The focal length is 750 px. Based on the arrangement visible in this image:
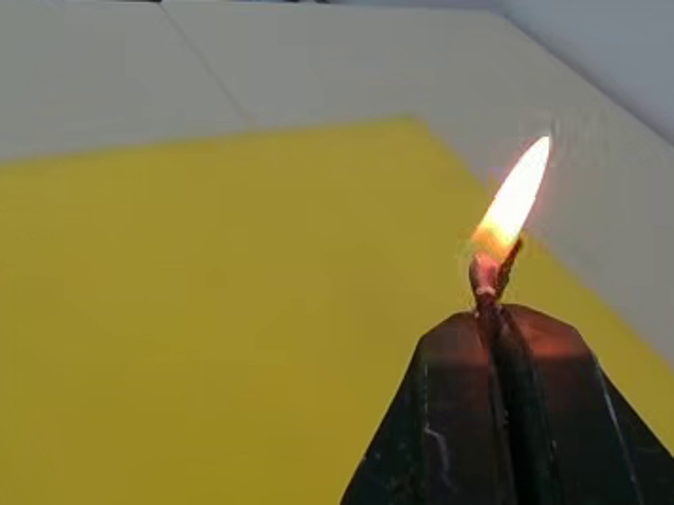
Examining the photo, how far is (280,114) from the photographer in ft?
1.746

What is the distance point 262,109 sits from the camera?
534mm

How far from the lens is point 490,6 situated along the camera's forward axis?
35.02 inches

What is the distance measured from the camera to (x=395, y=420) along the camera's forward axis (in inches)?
2.88

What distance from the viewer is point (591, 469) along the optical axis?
6.4 centimetres

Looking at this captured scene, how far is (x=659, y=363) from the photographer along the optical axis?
0.394m

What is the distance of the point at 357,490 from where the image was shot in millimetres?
67

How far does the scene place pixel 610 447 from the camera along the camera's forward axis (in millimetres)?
66

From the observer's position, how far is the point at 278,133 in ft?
1.608
